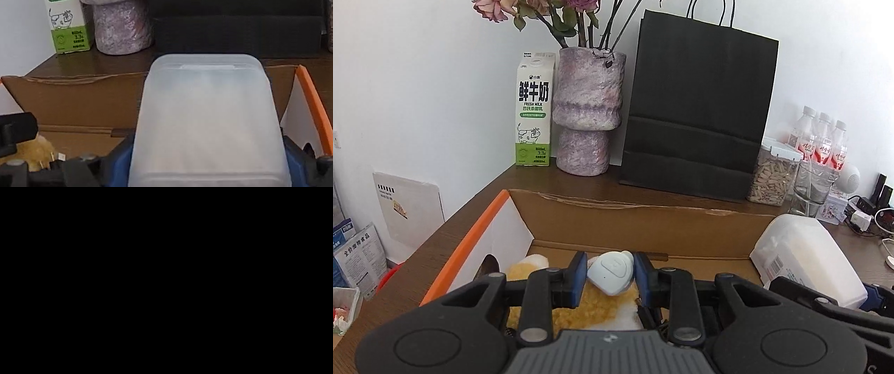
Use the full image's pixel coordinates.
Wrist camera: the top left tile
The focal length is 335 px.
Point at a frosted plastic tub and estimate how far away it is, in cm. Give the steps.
Position in the image: (208, 143)
Endpoints: (134, 142), (283, 142)
Span in the image = 283 - 134 = 149 px
True span: about 5.1 cm
Distance = focal length * true span / span in the image = 335 * 5.1 / 149 = 11.5 cm
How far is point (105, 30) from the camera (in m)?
0.549
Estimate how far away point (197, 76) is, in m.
0.136
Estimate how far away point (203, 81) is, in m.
0.134
